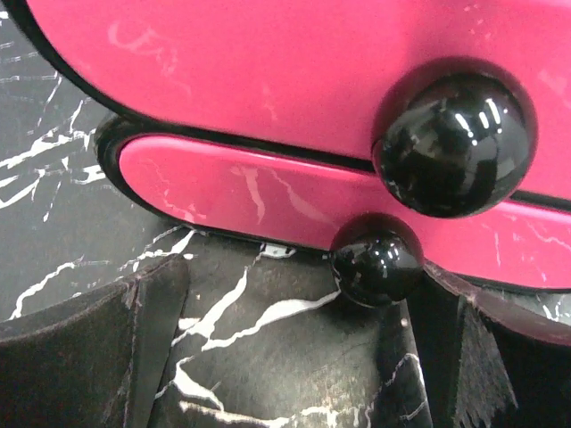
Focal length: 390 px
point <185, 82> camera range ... 9.2 cm
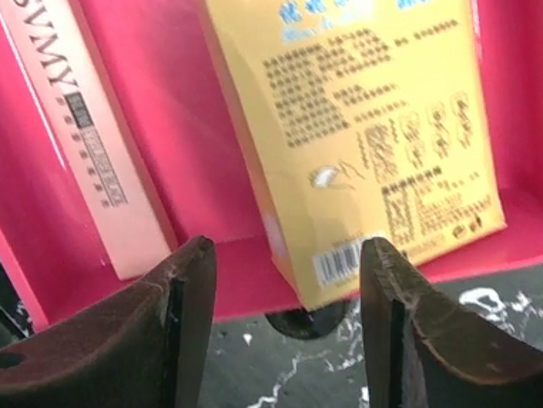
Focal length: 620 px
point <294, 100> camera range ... 14.8 cm
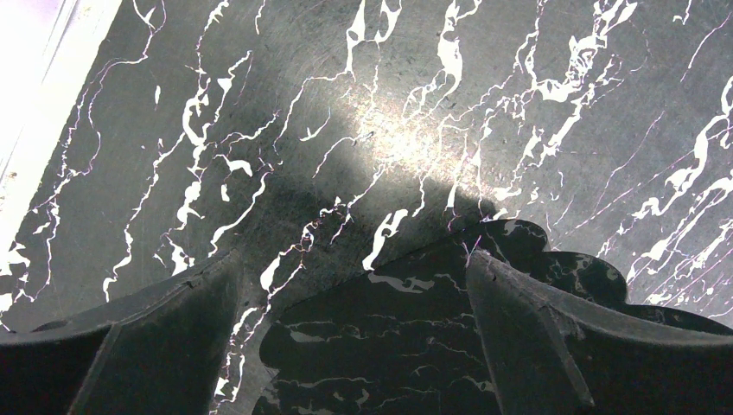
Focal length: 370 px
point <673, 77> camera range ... 26.7 cm
